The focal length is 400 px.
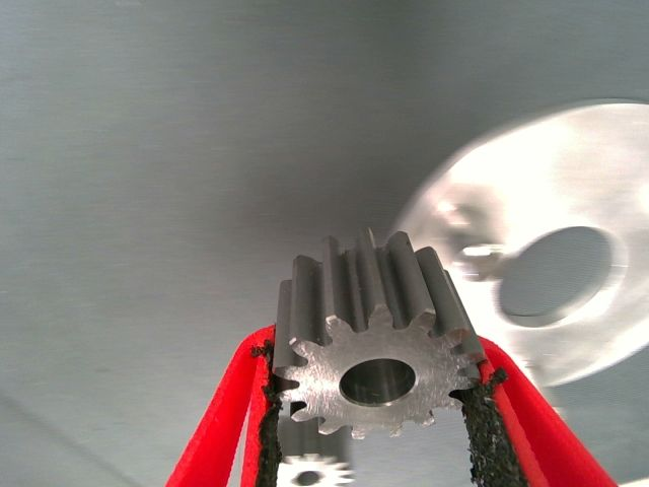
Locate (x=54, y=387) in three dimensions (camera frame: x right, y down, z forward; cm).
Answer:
(-12.2, 6.2, 17.2)

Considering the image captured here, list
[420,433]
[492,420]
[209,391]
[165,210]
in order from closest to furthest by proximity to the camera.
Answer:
[492,420] < [165,210] < [209,391] < [420,433]

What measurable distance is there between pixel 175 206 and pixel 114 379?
0.309 ft

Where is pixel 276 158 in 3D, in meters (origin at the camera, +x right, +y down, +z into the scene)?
(-0.017, -0.028, 0.125)

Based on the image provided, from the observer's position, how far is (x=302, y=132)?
12.1 cm

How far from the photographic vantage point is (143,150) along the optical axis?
0.394 ft

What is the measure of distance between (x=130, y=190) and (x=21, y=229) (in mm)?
41

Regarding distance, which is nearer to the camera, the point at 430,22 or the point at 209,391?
the point at 430,22

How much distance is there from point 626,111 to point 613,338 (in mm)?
105

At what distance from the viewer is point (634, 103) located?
0.12m

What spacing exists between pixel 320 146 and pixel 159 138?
49 millimetres

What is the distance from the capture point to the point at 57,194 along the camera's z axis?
125 mm

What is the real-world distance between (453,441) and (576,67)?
193 millimetres

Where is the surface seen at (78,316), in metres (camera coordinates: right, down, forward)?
(-0.098, 0.027, 0.152)

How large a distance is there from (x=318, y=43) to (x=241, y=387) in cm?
9.1

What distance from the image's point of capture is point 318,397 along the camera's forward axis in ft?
0.26

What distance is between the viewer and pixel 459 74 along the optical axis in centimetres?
11.6

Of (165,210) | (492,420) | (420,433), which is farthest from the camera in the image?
(420,433)

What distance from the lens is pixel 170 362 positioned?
0.557ft

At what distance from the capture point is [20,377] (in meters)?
0.17

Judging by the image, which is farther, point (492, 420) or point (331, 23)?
point (331, 23)

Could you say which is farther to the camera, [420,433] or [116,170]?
[420,433]

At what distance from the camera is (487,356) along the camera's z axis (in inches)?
3.13
